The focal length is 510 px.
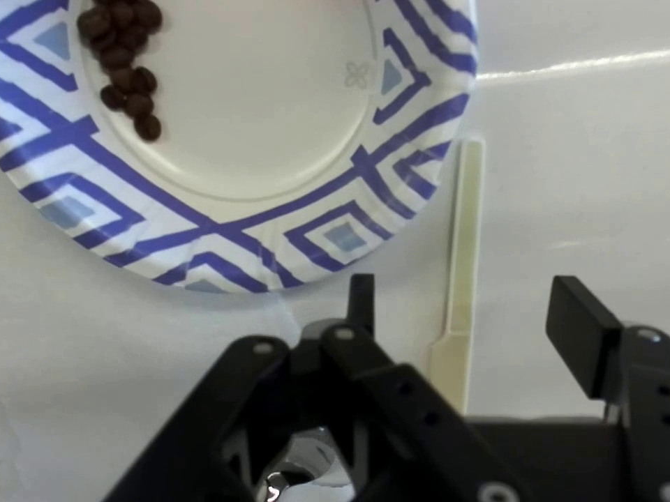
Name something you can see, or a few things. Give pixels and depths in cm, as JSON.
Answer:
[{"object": "white counter", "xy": [615, 174], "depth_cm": 19.1}, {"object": "knife-shaped straw", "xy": [465, 272], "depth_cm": 20.6}]

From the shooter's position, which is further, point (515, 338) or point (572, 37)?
point (515, 338)

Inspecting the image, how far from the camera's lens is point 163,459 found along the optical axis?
0.280 feet

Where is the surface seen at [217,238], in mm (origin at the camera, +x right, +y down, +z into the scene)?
(-40, -4, 179)

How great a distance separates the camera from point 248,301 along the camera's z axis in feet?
0.699

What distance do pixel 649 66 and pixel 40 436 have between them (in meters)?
0.295

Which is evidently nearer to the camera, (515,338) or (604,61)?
(604,61)

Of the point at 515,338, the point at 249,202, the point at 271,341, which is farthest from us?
the point at 515,338

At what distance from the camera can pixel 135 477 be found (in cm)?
8.2

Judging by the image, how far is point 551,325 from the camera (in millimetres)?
160

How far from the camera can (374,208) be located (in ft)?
0.539

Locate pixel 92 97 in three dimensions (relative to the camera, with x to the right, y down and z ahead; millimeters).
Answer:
(-82, -52, 180)

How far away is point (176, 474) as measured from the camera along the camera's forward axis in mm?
82

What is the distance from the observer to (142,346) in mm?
222

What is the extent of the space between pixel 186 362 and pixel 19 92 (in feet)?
0.393

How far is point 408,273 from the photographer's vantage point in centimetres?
20.8

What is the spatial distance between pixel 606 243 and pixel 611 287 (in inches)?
0.81

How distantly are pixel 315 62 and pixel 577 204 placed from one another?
114 millimetres
